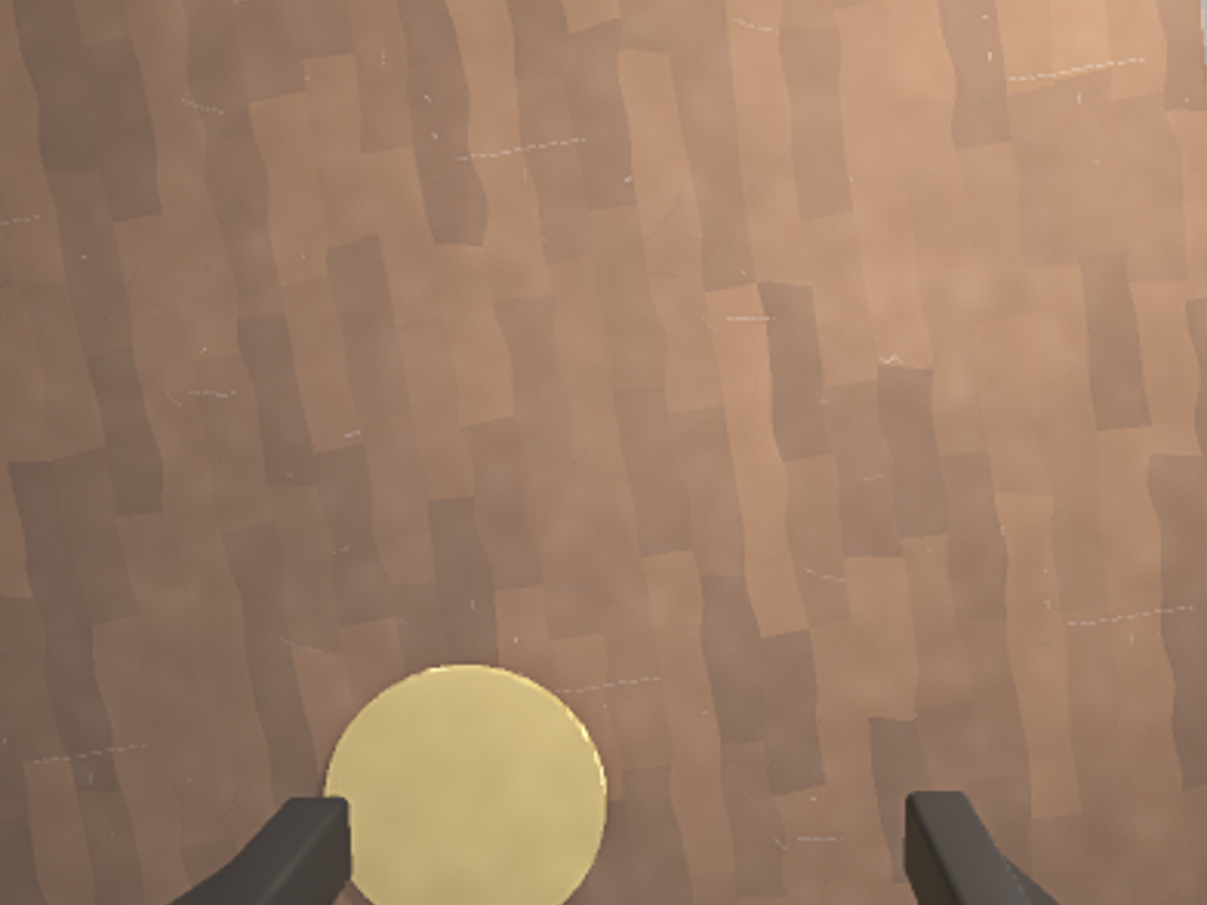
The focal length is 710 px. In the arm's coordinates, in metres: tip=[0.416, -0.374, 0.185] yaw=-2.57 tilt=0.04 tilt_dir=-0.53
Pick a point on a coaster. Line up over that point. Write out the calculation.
Coaster: pixel (469, 801)
Where the gripper would land: (677, 570)
Gap right in the picture ≈ -0.073 m
Gap up in the picture ≈ -0.080 m
Picture right, in the arm's axes = (cos(yaw), sin(yaw)) = (cos(-2.57), sin(-2.57)) = (-0.841, -0.541)
Picture up, in the arm's axes = (-sin(yaw), cos(yaw)) = (0.541, -0.841)
Move = gap right × picture right + gap up × picture up = -0.073 × (-0.841, -0.541) + (-0.080) × (0.541, -0.841) = (0.018, 0.107) m
Goal = tip + move = (0.416, -0.374) + (0.018, 0.107) = (0.434, -0.267) m
Distance to move = √(0.018² + 0.107²) = 0.109 m
Lined up already (within 0.02 m)? 0.109 ≥ 0.02, so no
